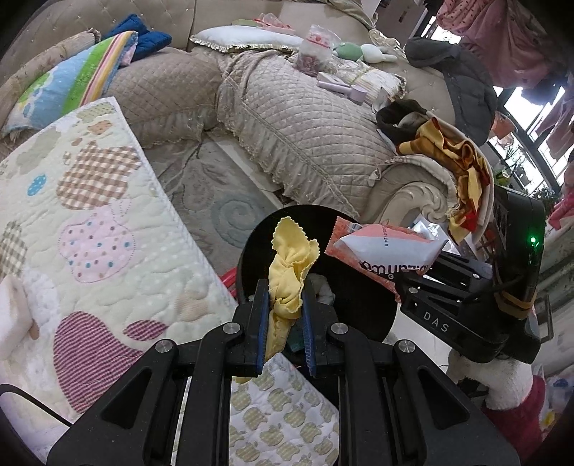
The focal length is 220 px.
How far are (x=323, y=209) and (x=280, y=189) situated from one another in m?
0.666

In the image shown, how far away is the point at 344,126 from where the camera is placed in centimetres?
62.3

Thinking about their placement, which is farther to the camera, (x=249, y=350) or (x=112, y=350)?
(x=112, y=350)

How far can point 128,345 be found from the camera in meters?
0.129

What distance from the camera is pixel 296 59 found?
2.795 feet

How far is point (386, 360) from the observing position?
2.50 inches

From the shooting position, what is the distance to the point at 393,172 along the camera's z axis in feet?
1.789

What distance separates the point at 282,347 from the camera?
106 mm

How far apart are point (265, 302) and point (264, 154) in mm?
851

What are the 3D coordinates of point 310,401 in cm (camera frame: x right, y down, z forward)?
(2.3, 14.4, 15.0)

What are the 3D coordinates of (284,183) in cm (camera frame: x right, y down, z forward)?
(0.0, -19.9, 85.1)

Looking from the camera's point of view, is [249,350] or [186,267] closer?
[249,350]

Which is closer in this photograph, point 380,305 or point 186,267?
point 186,267

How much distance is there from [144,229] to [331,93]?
829 millimetres

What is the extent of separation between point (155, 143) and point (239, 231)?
1.980 feet

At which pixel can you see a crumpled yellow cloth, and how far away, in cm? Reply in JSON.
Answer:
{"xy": [289, 272], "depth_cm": 11.5}

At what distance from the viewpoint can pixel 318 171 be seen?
684mm

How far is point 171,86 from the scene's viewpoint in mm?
686
